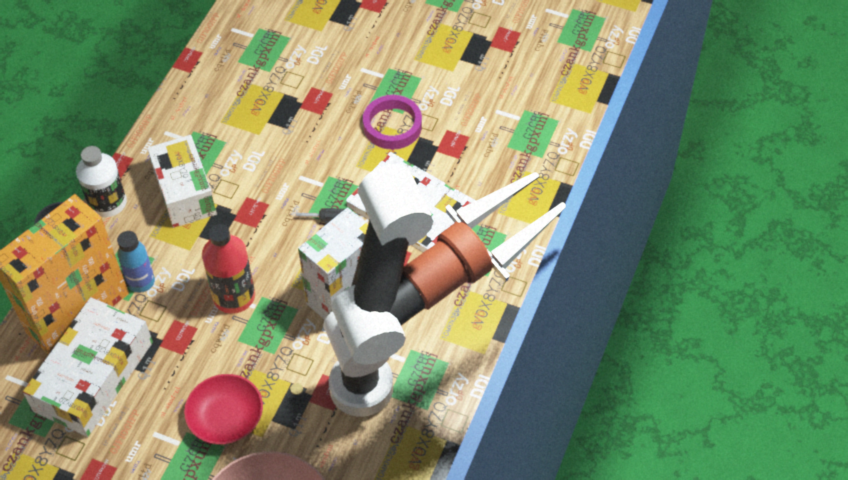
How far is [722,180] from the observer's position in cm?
339.9

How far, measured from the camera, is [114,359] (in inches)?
79.77

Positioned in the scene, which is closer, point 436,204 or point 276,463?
point 276,463

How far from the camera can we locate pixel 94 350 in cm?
203.5

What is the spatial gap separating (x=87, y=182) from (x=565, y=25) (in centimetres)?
87.2

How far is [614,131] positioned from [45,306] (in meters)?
0.856

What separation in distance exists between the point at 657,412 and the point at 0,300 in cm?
151.4

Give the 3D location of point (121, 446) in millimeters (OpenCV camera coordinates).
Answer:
(-436, 297, 2019)

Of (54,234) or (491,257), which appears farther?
(54,234)

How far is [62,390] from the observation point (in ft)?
6.558

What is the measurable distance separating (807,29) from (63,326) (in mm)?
2314

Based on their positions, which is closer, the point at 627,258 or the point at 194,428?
the point at 194,428

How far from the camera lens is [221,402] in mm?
2052

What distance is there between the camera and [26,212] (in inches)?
132.59

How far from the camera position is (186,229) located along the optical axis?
222.9 centimetres

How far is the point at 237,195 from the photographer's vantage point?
2.265m

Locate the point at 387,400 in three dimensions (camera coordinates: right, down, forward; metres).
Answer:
(-0.053, 0.234, 2.041)
